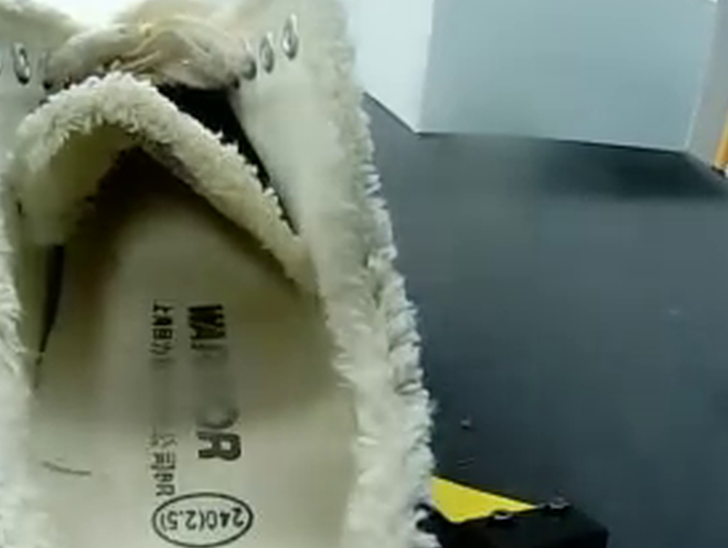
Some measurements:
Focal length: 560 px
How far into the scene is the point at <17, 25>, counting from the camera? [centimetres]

approximately 10.3 centimetres

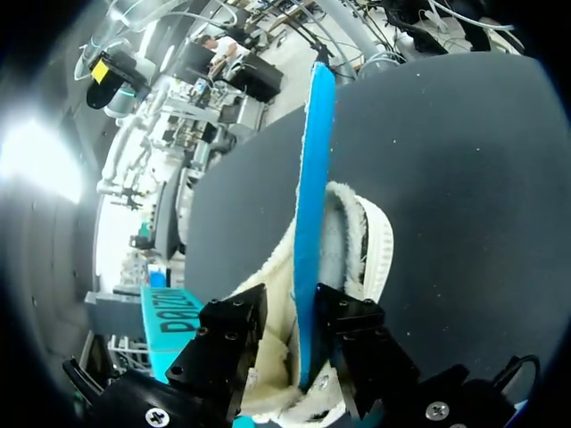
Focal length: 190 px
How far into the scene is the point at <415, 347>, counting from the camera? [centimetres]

approximately 10.0 centimetres

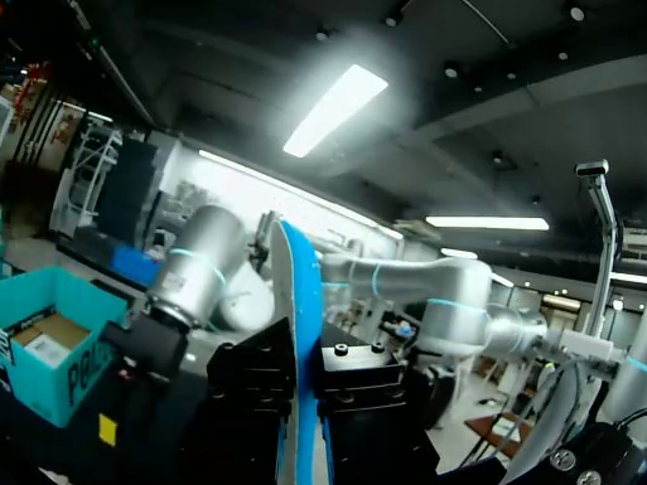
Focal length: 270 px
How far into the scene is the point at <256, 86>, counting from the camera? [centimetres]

approximately 289.0 centimetres

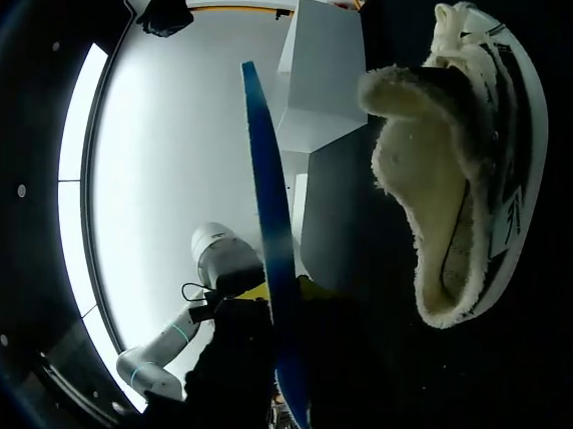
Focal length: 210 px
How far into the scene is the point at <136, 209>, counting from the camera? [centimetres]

approximately 134.4 centimetres

